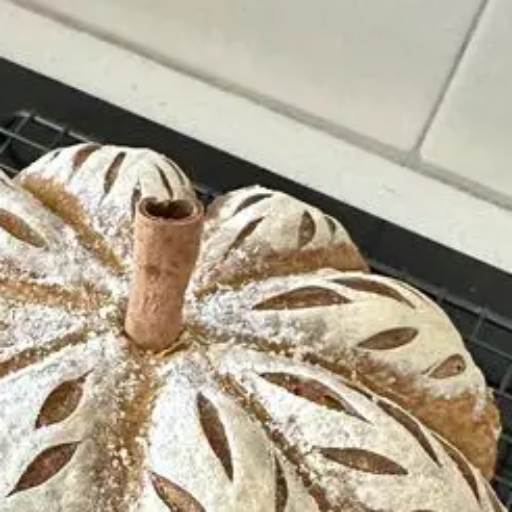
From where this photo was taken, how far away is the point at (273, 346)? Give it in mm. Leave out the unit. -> 588
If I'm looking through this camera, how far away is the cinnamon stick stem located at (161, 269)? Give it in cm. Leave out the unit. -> 53.9
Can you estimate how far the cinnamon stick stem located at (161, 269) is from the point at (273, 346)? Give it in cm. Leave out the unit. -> 6.1
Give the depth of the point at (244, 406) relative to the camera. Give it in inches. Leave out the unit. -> 22.5
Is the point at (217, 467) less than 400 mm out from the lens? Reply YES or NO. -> NO
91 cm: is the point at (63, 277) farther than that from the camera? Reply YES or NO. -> NO
